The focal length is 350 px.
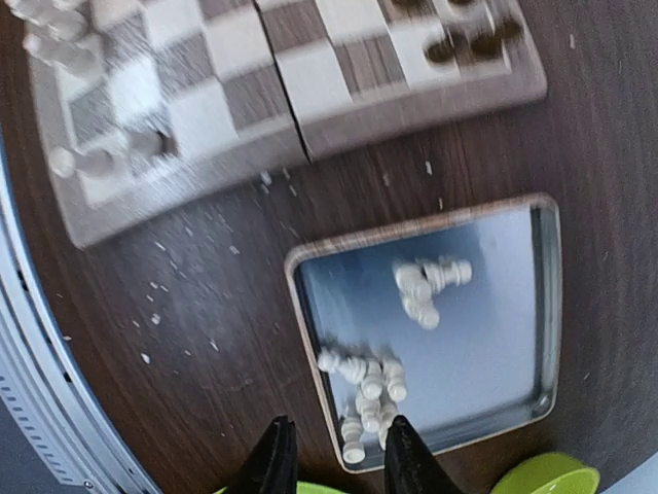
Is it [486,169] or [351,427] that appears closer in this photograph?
[486,169]

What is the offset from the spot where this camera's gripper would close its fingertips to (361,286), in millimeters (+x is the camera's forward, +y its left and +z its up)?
(107, -14, 30)

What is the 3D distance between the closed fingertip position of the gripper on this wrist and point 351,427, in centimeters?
13.8

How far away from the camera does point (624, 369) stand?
0.773 ft

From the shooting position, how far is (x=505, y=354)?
21.7 cm

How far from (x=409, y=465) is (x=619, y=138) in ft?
0.87

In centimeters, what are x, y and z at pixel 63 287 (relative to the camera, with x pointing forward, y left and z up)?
(19.0, 18.7, -3.0)

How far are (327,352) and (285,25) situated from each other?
179mm

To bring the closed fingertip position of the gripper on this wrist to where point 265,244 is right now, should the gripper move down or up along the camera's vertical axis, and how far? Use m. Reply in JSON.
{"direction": "up", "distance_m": 0.055}

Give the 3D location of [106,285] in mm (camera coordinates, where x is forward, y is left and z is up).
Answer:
(191, 147, -26)

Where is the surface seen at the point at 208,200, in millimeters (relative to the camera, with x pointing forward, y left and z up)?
(185, 70, 25)

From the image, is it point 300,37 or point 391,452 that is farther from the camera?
point 300,37

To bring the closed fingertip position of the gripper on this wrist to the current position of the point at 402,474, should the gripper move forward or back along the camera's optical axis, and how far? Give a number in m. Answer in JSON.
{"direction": "back", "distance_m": 0.023}

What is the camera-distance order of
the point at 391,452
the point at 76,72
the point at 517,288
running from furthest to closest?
the point at 517,288 > the point at 76,72 > the point at 391,452

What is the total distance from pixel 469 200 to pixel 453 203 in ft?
0.03

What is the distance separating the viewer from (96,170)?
0.482 feet

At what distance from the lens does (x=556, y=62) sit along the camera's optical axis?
7.03 inches

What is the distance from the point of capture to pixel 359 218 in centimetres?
19.2

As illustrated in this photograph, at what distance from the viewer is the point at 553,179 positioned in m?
0.19

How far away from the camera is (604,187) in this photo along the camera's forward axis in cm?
19.8

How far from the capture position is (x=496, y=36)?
0.437ft

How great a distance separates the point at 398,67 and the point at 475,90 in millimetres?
42

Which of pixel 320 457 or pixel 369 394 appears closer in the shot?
pixel 369 394

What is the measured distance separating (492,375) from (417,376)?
5.9cm

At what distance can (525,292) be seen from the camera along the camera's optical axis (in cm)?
20.8

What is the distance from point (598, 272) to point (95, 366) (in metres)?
0.38

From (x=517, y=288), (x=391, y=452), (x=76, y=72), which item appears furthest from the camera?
(x=517, y=288)
